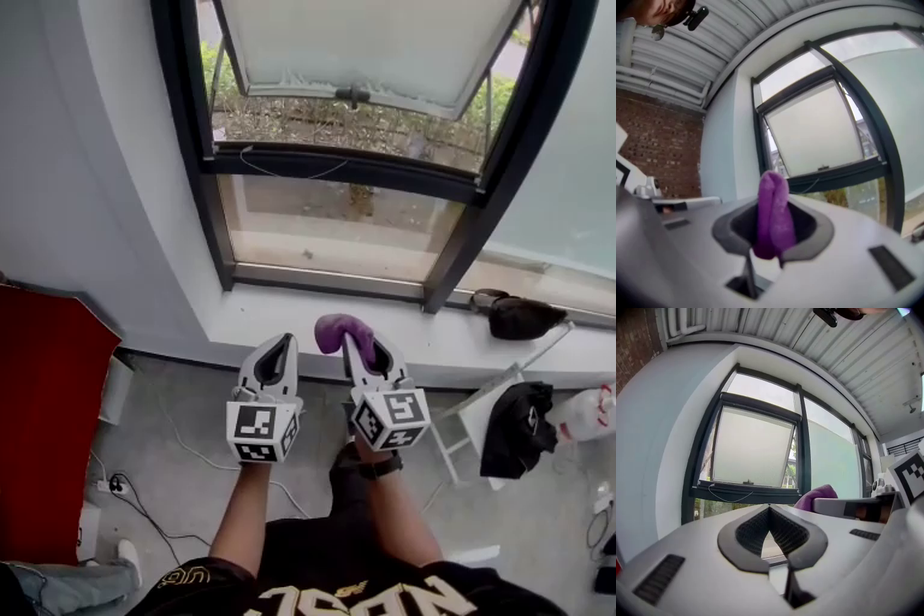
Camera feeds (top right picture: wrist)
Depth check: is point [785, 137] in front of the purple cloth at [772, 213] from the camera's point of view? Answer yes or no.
no

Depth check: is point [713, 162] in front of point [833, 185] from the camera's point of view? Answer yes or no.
no

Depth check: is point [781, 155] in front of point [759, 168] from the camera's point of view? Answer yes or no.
no

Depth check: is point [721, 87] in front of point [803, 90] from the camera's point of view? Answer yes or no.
no

